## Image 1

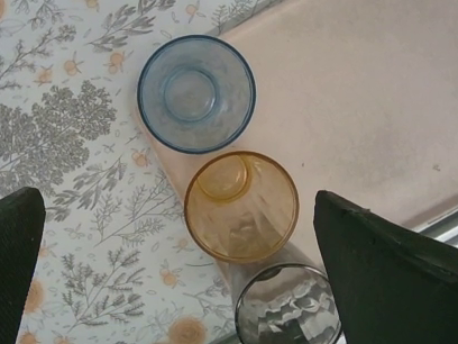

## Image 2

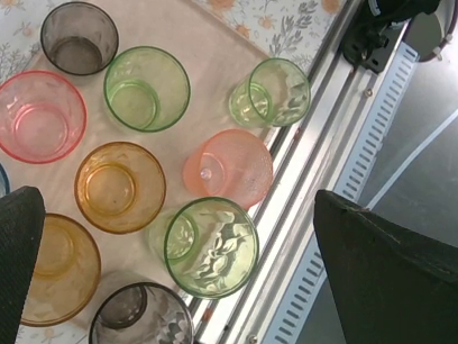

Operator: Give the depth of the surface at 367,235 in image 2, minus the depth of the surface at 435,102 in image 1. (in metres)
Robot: -0.363 metres
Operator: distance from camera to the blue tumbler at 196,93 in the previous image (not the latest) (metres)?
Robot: Approximately 0.406 metres
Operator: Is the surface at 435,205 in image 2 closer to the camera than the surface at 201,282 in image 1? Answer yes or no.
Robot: No
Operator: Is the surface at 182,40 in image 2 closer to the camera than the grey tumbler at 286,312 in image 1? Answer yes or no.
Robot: No
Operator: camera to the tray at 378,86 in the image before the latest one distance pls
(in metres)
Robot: Approximately 0.465 metres
